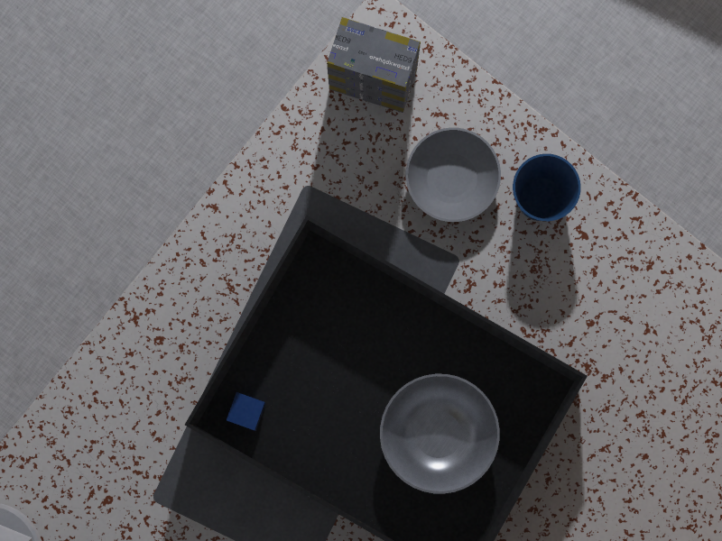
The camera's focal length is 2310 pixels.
Camera distance of the point at (609, 331)? [feet] Just the number.
Answer: 9.7
How far is the point at (133, 87) beyond the cup at (546, 187) as seen from the camera? [feet] Just the number.
Answer: 2.2
quick q: the point at (465, 476) under 5.6 ft from the cam?
Answer: no
closer one? the point at (68, 232) / the bowl at (439, 434)
Answer: bowl at (439, 434)
Roughly how far is the bowl at (439, 434) from the cup at (546, 187) in the actual scene? [feet] Just the number.
Answer: 1.1
